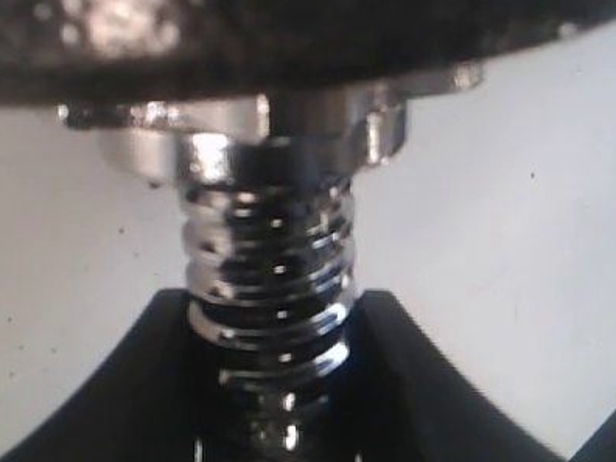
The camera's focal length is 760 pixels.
Find the distance between the point at [425, 290] and the camera.
[a] 8.2 in [b] 17.4 in [c] 3.9 in
a

Find the depth of the point at [445, 427].
[a] 3.0 in [b] 1.7 in
a

Between the point at [493, 363] and the point at [22, 221], which is nearer the lens?
[a] the point at [493, 363] [b] the point at [22, 221]
b

In the actual world, the point at [66, 263] is how far from the point at [22, 221]?
0.5 in

Determine whether the point at [560, 315] or the point at [66, 263] is closer to the camera.
[a] the point at [66, 263] [b] the point at [560, 315]
a

At what distance from the camera does the point at [352, 411] appear?
[a] 3.8 in [b] 2.3 in [c] 1.3 in [d] 0.8 in
a

